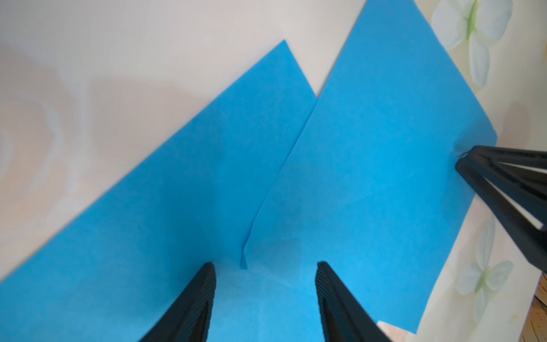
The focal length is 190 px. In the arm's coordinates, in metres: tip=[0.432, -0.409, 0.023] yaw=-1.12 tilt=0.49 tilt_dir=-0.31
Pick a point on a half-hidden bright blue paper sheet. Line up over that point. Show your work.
Half-hidden bright blue paper sheet: at (99, 284)
Going straight down, the gripper lands at: (262, 262)
Gap right in the image ≈ -0.070 m
Gap up in the image ≈ 0.007 m (measured parallel to the ground, though from here the point appears below the landing spot)
Image right, in the arm's axes = (cos(yaw), sin(yaw)) = (cos(-1.12), sin(-1.12)) = (0.436, -0.900)
Image up, in the arm's axes = (-sin(yaw), cos(yaw)) = (0.900, 0.436)
Move = gap right × image right + gap up × image up = -0.070 × (0.436, -0.900) + 0.007 × (0.900, 0.436) = (-0.024, 0.066) m
Goal = tip + move = (0.432, -0.409) + (-0.024, 0.066) = (0.408, -0.343) m
Length of the move = √((-0.024)² + 0.066²) = 0.070 m
Lined up before the move (within 0.02 m)? 0.070 ≥ 0.02, so no
